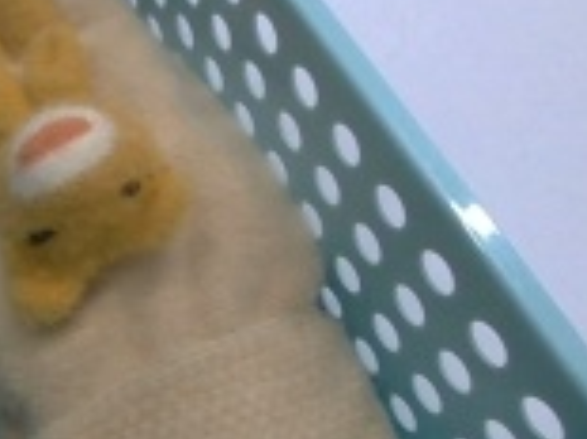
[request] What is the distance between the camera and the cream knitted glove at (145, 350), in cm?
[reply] 16.1 cm
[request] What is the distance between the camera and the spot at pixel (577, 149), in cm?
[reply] 25.6 cm
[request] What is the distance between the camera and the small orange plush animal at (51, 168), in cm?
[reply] 15.1 cm
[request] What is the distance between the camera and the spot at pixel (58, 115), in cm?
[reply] 15.6 cm
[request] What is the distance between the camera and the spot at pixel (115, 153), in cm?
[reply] 15.5 cm
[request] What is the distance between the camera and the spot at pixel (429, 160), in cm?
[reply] 14.6 cm
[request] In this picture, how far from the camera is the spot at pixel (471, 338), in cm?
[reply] 15.1 cm
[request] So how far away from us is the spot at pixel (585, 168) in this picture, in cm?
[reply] 25.3 cm
